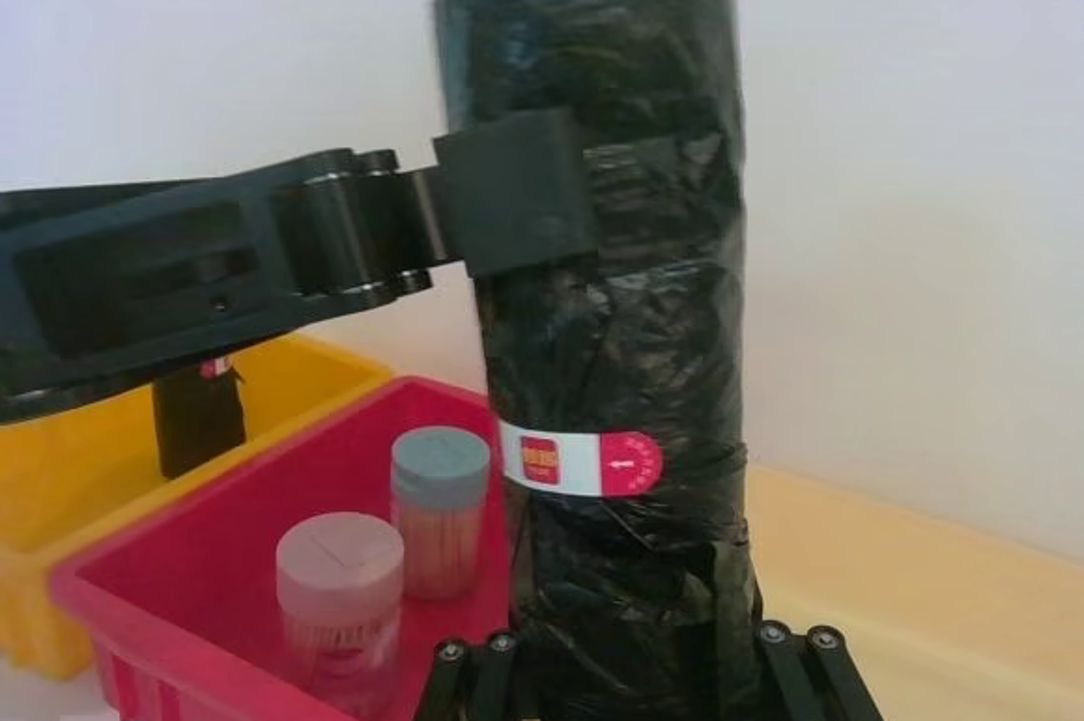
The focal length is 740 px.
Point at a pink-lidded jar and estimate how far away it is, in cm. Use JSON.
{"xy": [339, 557], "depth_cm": 28.9}
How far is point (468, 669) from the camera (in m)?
0.144
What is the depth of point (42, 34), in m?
0.552
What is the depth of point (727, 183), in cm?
10.7
